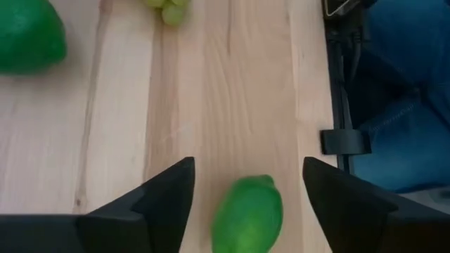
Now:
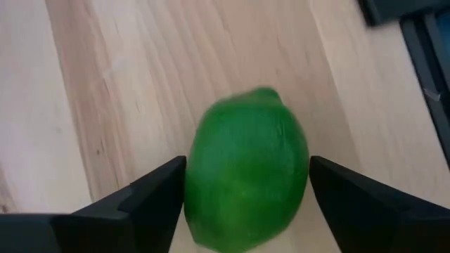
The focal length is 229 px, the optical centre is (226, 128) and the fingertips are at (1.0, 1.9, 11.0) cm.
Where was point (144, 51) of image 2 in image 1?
[201, 126]
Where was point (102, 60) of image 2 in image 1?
[174, 122]
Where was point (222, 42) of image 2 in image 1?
[246, 134]
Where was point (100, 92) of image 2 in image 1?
[167, 144]
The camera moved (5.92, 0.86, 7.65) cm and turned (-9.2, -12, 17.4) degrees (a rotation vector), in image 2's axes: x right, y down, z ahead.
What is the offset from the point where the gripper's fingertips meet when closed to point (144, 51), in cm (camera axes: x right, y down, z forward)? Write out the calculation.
Same point in image 1: (201, 126)
Lens distortion: small
Without the rotation = (201, 126) rotated by (9.2, 12, -17.4) degrees = (243, 90)
Shift in x = 243 - 144 = 99 px
Pixels from centre = 243 - 226 = 17 px
Depth = (focal length × move right - pixels from centre × move ahead) / shift = (229 × 5.92 - 17 × 7.65) / 99 = (1355.68 - 130.05) / 99 = 1225.63 / 99 = 12.4 cm
Right of the camera = (x - centre x) × depth / focal length = (144 - 226) × 12.4 / 229 = -4.4 cm
Down from the camera = (y - centre y) × depth / focal length = (51 - 128) × 12.4 / 229 = -4.2 cm
Offset = (right, down, depth) - fingertips = (-4.4, -4.2, 12.4) - (1.0, 1.9, 11.0) = (-5.4, -6.1, 1.4) cm
Between the fingers? no
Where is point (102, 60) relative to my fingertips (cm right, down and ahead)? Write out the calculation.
Same point in image 1: (174, 122)
Lens distortion: small
Without the rotation = (174, 122) rotated by (9.2, 12, -17.4) degrees = (217, 94)
Shift in x = 217 - 102 = 115 px
Pixels from centre = 217 - 226 = -9 px
Depth = (focal length × move right - pixels from centre × move ahead) / shift = (229 × 5.92 - (-9) × 7.65) / 115 = (1355.68 - (-68.85)) / 115 = 1424.53 / 115 = 12.4 cm
Right of the camera = (x - centre x) × depth / focal length = (102 - 226) × 12.4 / 229 = -6.7 cm
Down from the camera = (y - centre y) × depth / focal length = (60 - 128) × 12.4 / 229 = -3.7 cm
Offset = (right, down, depth) - fingertips = (-6.7, -3.7, 12.4) - (1.0, 1.9, 11.0) = (-7.7, -5.6, 1.4) cm
Between the fingers? no
